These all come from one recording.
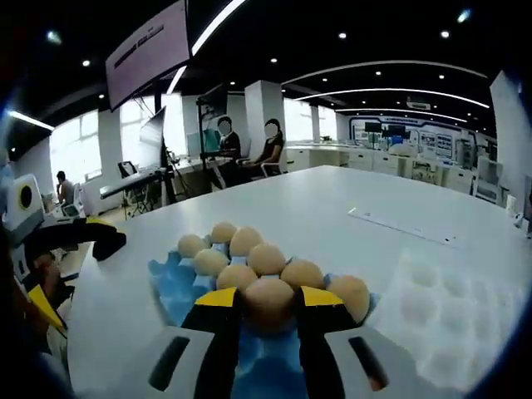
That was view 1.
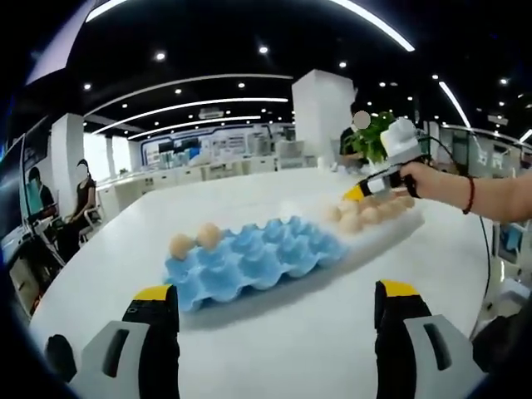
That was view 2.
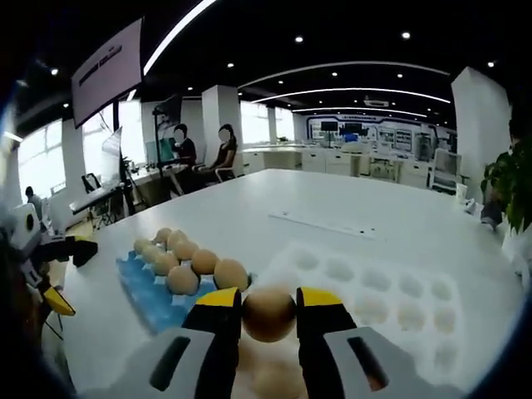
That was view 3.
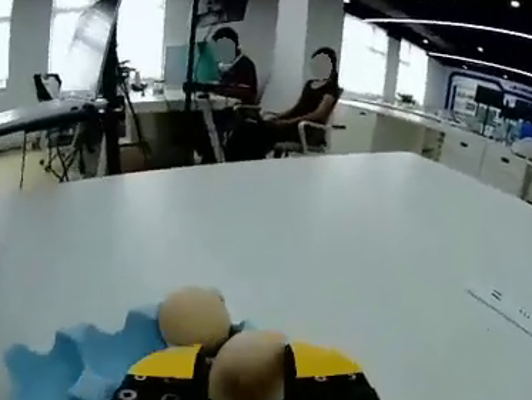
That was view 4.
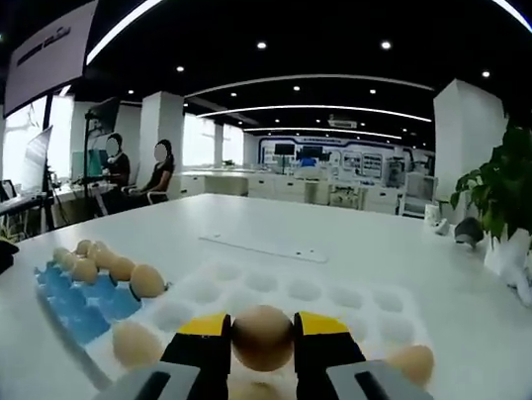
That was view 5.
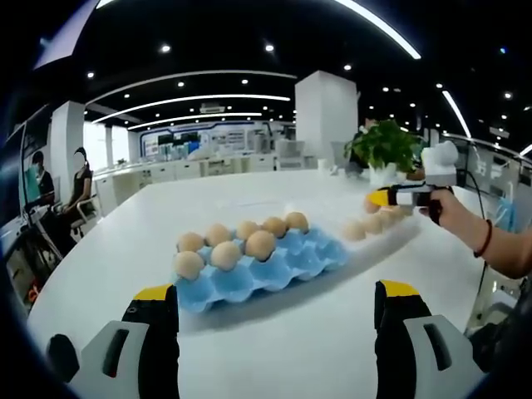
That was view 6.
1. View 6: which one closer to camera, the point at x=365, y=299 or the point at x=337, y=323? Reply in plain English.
Looking at the point at x=365, y=299 and the point at x=337, y=323, what sits nearer the lens is the point at x=337, y=323.
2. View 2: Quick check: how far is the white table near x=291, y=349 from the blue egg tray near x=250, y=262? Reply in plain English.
The segment joining the white table near x=291, y=349 and the blue egg tray near x=250, y=262 has a length of 117 mm.
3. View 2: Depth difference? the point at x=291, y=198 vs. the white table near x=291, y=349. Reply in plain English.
Seen from the camera, the point at x=291, y=198 lies further off than the white table near x=291, y=349 by about 457 mm.
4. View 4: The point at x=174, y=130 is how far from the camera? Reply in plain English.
The point at x=174, y=130 has a depth from the camera of 2391 mm.
